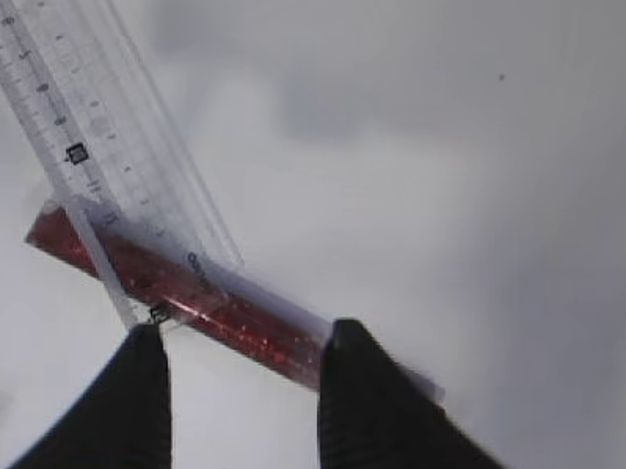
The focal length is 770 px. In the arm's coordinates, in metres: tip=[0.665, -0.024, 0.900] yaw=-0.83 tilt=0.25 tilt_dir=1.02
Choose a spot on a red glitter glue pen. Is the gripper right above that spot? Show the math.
Red glitter glue pen: at (214, 308)
Going straight down, the gripper lands at: (259, 203)
Offset right in the picture ≈ -0.013 m
Offset up in the picture ≈ -0.029 m
Picture right, in the arm's axes = (cos(yaw), sin(yaw)) = (cos(-0.83), sin(-0.83)) = (0.675, -0.738)
Picture up, in the arm's axes = (-sin(yaw), cos(yaw)) = (0.738, 0.675)
Move = offset right * picture right + offset up * picture up = -0.013 * (0.675, -0.738) + (-0.029) * (0.738, 0.675) = (-0.030, -0.010) m
New position = tip + move = (0.665, -0.024) + (-0.030, -0.010) = (0.635, -0.034) m
Distance to move = sqrt((-0.030)^2 + (-0.010)^2) = 0.032 m
Lined up (within 0.02 m)? 0.032 >= 0.02, so no
